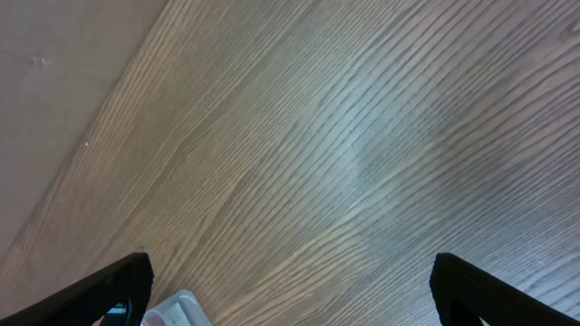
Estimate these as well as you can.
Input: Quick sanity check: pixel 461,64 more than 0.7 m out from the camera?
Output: no
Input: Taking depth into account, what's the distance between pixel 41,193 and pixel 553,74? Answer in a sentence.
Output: Taking depth into account, pixel 41,193 and pixel 553,74 are 0.772 m apart.
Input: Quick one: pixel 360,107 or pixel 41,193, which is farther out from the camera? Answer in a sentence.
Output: In terms of distance to the camera, between pixel 41,193 and pixel 360,107 the larger belongs to pixel 41,193.
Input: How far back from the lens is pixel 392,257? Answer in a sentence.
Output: Pixel 392,257 sits 0.338 m from the camera.
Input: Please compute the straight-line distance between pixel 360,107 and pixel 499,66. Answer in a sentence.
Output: Measured point to point, pixel 360,107 and pixel 499,66 are 0.137 m apart.
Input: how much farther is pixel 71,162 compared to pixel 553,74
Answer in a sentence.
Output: From the camera, pixel 71,162 is more distant than pixel 553,74 by 0.248 m.
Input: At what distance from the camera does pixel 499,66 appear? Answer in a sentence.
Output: From where the picture was taken, pixel 499,66 is about 0.283 m away.
